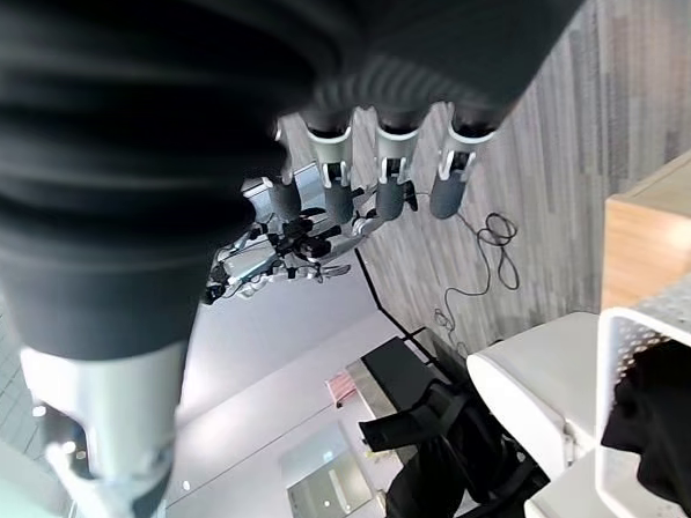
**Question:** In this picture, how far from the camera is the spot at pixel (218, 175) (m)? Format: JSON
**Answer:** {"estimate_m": 0.064}

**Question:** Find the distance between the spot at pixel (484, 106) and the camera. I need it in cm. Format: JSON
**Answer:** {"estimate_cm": 9.8}

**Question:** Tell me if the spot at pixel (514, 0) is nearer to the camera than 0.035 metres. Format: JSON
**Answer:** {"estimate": false}

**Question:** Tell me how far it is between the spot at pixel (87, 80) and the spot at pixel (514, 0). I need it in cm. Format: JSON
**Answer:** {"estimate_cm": 8.1}

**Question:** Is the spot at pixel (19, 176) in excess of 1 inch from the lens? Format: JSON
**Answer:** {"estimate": true}

